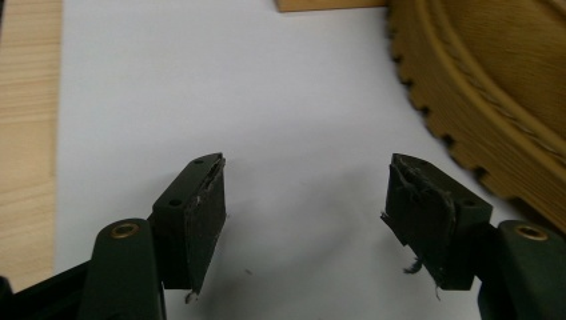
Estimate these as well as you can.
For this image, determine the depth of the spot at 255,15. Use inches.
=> 7.1 in
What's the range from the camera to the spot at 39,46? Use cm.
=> 14.8 cm
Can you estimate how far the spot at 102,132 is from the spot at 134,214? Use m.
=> 0.042 m
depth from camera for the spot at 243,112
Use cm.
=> 14.4 cm
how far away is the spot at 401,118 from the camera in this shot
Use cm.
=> 15.8 cm
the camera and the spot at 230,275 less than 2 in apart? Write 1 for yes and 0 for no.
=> 0
